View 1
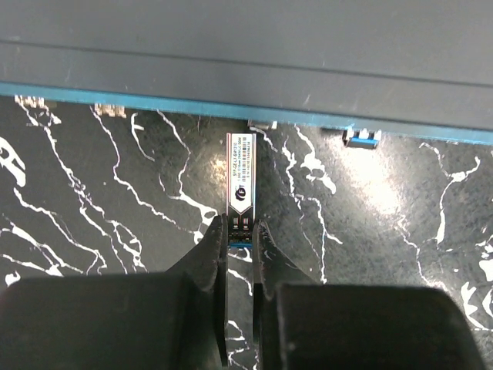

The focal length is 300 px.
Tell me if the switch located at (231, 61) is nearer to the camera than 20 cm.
Yep
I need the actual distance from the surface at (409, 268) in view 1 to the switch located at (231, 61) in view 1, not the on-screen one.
The distance is about 15.4 cm.
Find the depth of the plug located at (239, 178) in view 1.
The camera is 13.5 cm from the plug located at (239, 178) in view 1.
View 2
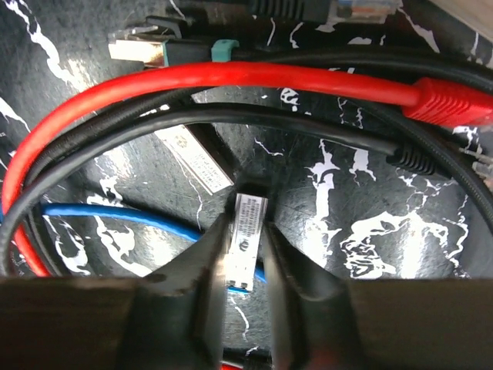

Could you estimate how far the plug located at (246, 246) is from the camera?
Close to 14.5 cm.
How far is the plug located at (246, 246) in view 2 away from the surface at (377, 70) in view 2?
Close to 9.3 cm.
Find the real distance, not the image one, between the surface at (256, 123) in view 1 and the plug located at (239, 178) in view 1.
I'd say 4.2 cm.
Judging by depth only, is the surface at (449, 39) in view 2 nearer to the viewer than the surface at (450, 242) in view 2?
Yep
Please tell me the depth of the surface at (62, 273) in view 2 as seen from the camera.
17.4 cm, roughly.
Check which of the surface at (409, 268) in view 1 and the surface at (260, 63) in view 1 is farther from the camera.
The surface at (409, 268) in view 1 is farther.
